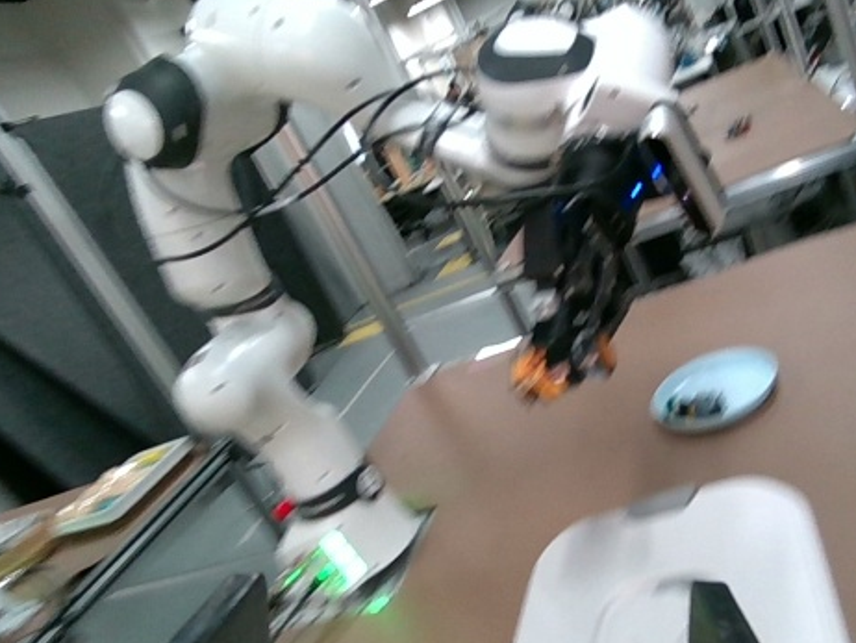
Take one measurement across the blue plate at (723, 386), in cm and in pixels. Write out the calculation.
Real span ≈ 18.9 cm
Edges: (650, 413), (777, 370)
Span in pixels = √((777 − 650)² + (413 − 370)²) = 134 px
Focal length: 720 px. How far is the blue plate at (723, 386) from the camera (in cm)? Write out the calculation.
Distance = focal length × real span / span in pixels = 720 × 18.9 / 134 = 101.6 cm
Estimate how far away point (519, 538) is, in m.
0.957
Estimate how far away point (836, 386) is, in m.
0.943
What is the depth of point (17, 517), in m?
1.761
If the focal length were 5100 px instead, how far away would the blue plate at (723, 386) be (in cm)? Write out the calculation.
Distance = focal length × real span / span in pixels = 5100 × 18.9 / 134 = 719.3 cm
